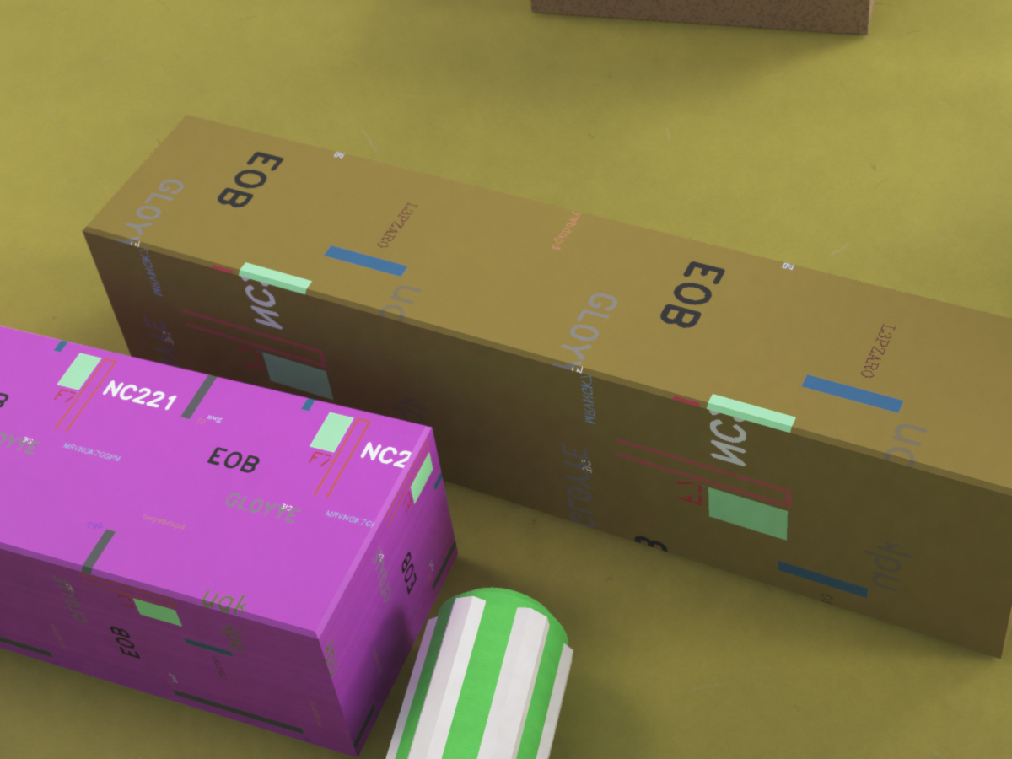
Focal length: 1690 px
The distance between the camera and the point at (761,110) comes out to 41.5 cm.
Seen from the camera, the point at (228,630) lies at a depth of 28.6 cm.
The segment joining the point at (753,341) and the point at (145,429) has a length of 11.2 cm.
